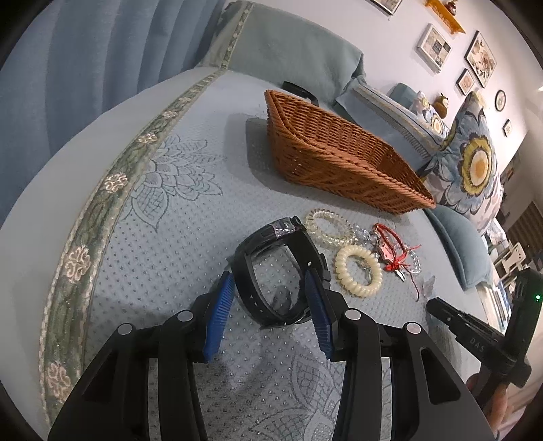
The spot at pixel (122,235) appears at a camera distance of 12.1 centimeters.
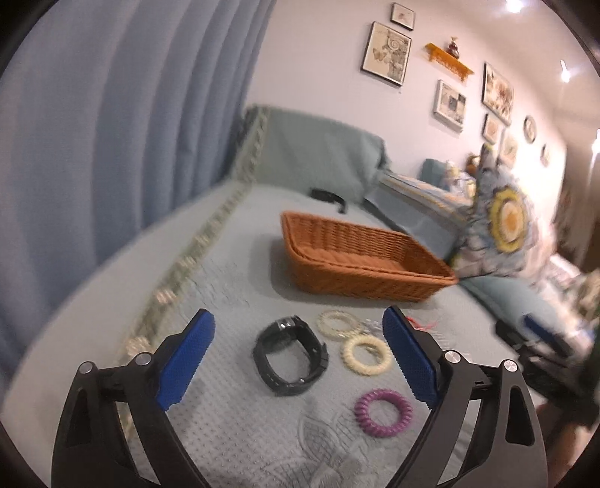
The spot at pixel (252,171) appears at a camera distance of 113.1 centimeters.
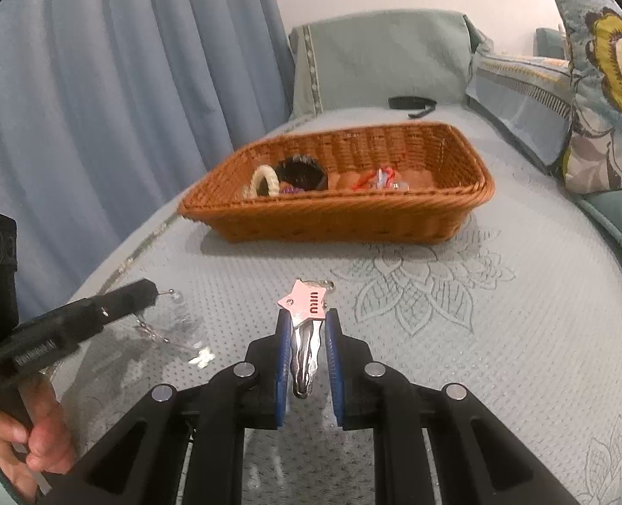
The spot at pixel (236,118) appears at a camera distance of 79.3 centimeters.
